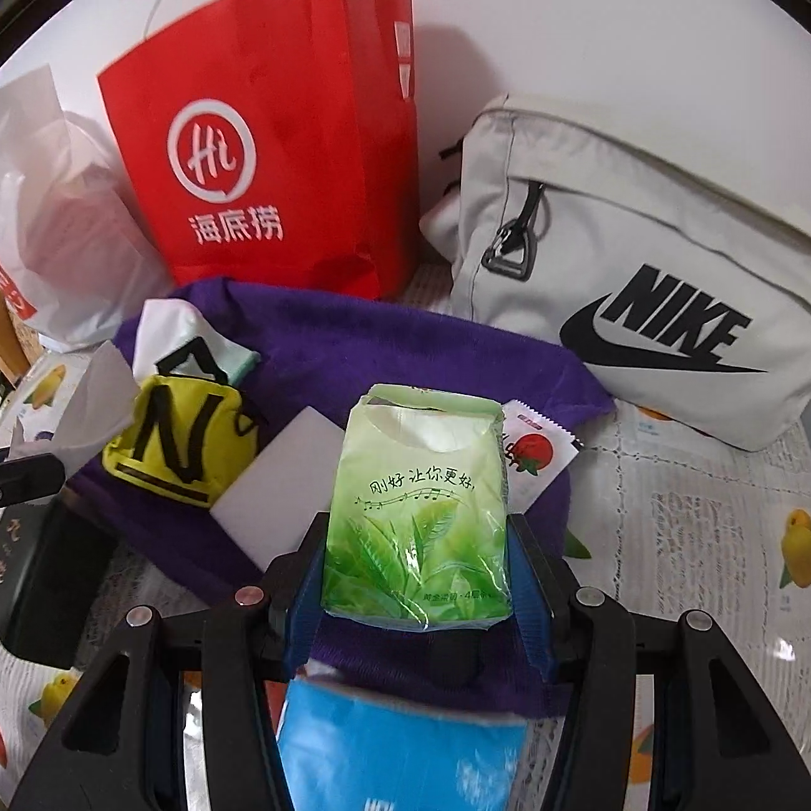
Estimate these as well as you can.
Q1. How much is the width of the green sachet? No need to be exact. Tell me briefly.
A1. Edge to edge, the green sachet spans 0.05 m.

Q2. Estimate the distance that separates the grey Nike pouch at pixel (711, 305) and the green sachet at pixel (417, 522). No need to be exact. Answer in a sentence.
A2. The estimated distance from the green sachet at pixel (417, 522) to the grey Nike pouch at pixel (711, 305) is 0.21 m.

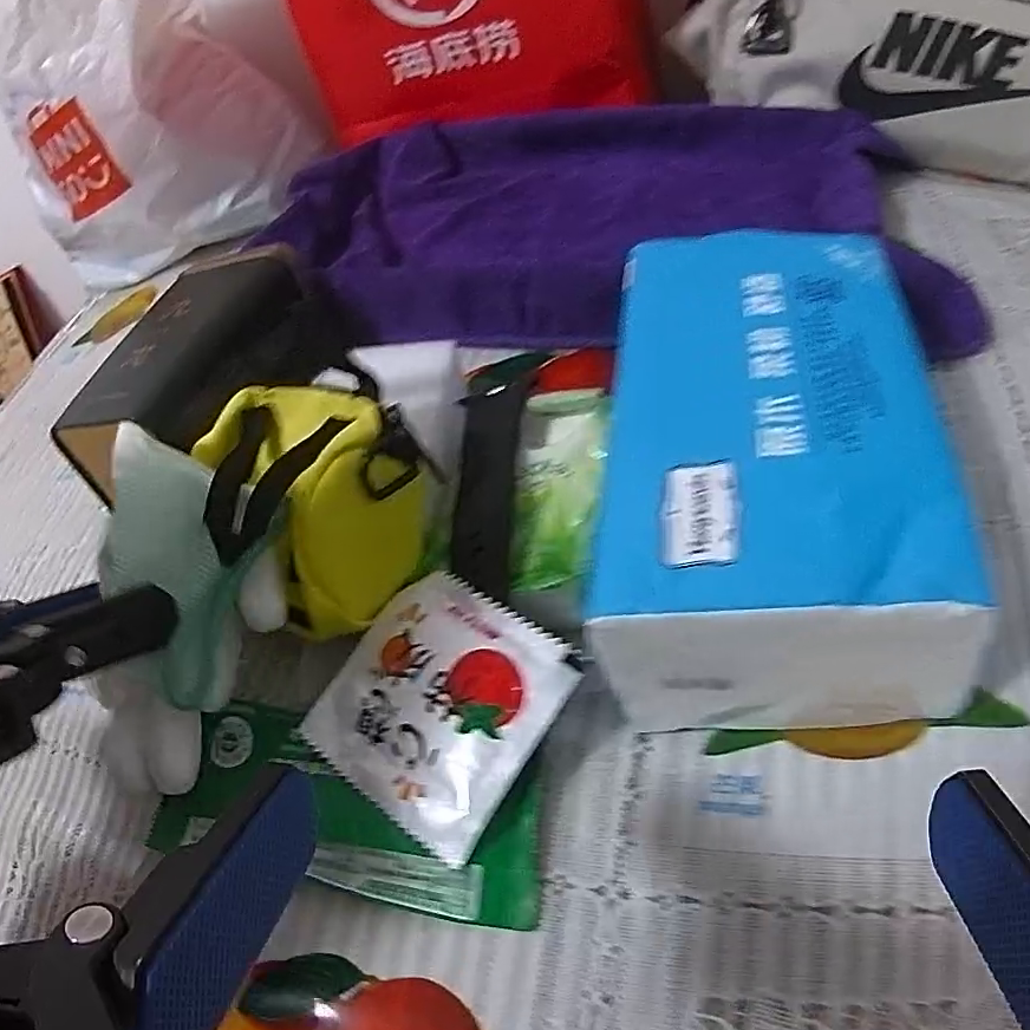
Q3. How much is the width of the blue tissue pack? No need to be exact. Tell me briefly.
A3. Edge to edge, the blue tissue pack spans 0.08 m.

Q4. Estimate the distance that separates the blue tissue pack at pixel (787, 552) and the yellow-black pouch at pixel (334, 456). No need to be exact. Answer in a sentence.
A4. The estimated distance from the yellow-black pouch at pixel (334, 456) to the blue tissue pack at pixel (787, 552) is 0.12 m.

